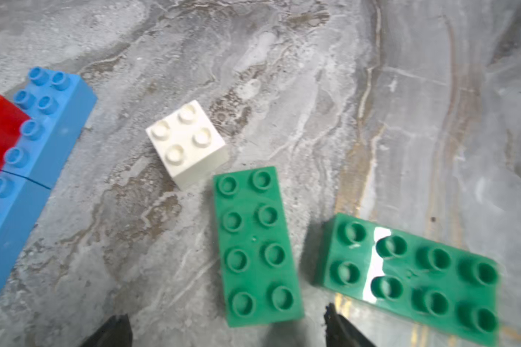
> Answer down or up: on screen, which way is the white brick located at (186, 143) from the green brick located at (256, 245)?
Up
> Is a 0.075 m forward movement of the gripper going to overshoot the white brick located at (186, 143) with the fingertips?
Yes
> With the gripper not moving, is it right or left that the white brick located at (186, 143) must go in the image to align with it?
Right
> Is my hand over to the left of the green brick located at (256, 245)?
Yes
